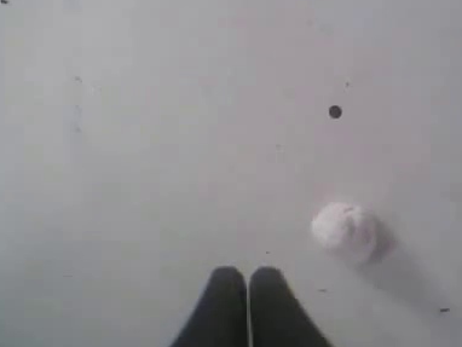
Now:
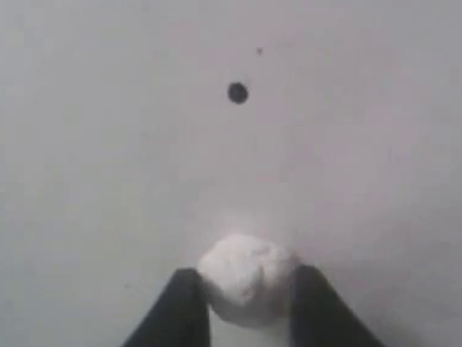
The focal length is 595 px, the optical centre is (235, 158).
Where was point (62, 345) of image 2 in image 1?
hidden
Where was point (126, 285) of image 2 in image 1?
[259, 258]
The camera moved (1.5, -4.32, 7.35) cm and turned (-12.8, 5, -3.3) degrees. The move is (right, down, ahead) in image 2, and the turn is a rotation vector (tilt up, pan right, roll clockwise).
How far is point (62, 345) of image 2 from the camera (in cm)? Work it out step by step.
In image 1: hidden, so can't triangulate
Estimated depth ≈ 15.5 cm
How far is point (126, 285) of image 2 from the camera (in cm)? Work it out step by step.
In image 1: (259, 258)
Lens distortion: small
With the camera's turn undone = (259, 258) rotated by (12.8, -5, 3.3) degrees = (205, 124)
Shift in y = 124 - 285 = -161 px
Pixels from centre = 124 - 158 = -34 px
Depth = (focal length * move down - pixels from centre * move ahead) / shift = (595 * (-4.32) - (-34) * 7.35) / (-161) = (-2570.4 - (-249.9)) / (-161) = -2320.5 / (-161) = 14.4 cm
